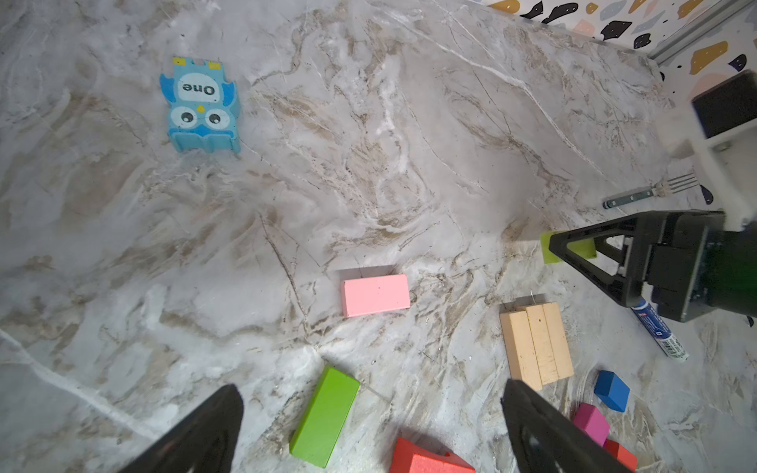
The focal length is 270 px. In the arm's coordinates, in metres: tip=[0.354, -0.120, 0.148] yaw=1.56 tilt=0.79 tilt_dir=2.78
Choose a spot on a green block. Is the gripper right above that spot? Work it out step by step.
Green block: pixel (316, 434)
Spot straight below the gripper: (315, 359)
Offset right in the picture ≈ 0.002 m
Offset up in the picture ≈ -0.048 m
Picture right, in the arm's axes = (cos(yaw), sin(yaw)) = (cos(1.56), sin(1.56)) = (0.011, 1.000)
Picture up, in the arm's axes = (-sin(yaw), cos(yaw)) = (-1.000, 0.011)
Move = offset right · picture right + offset up · picture up = 0.002 · (0.011, 1.000) + (-0.048) · (-1.000, 0.011) = (0.048, 0.001) m
New position = tip + move = (0.354, -0.120) + (0.048, 0.001) = (0.402, -0.119) m
Length of the move = √(0.048² + 0.001²) = 0.048 m
Lined up (within 0.02 m)? 0.048 ≥ 0.02, so no
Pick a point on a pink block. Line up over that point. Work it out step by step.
Pink block: pixel (369, 294)
Spot straight below the gripper: (315, 359)
Offset right in the picture ≈ 0.041 m
Offset up in the picture ≈ 0.049 m
Picture right, in the arm's axes = (cos(yaw), sin(yaw)) = (cos(1.56), sin(1.56)) = (0.011, 1.000)
Picture up, in the arm's axes = (-sin(yaw), cos(yaw)) = (-1.000, 0.011)
Move = offset right · picture right + offset up · picture up = 0.041 · (0.011, 1.000) + 0.049 · (-1.000, 0.011) = (-0.049, 0.042) m
New position = tip + move = (0.354, -0.120) + (-0.049, 0.042) = (0.305, -0.078) m
Length of the move = √((-0.049)² + 0.042²) = 0.065 m
Already lined up (within 0.02 m)? 0.065 ≥ 0.02, so no
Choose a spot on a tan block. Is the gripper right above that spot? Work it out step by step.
Tan block: pixel (556, 327)
Spot straight below the gripper: (315, 359)
Offset right in the picture ≈ 0.262 m
Offset up in the picture ≈ 0.023 m
Picture right, in the arm's axes = (cos(yaw), sin(yaw)) = (cos(1.56), sin(1.56)) = (0.011, 1.000)
Picture up, in the arm's axes = (-sin(yaw), cos(yaw)) = (-1.000, 0.011)
Move = offset right · picture right + offset up · picture up = 0.262 · (0.011, 1.000) + 0.023 · (-1.000, 0.011) = (-0.020, 0.262) m
New position = tip + move = (0.354, -0.120) + (-0.020, 0.262) = (0.334, 0.142) m
Length of the move = √((-0.020)² + 0.262²) = 0.263 m
Lined up (within 0.02 m)? 0.263 ≥ 0.02, so no
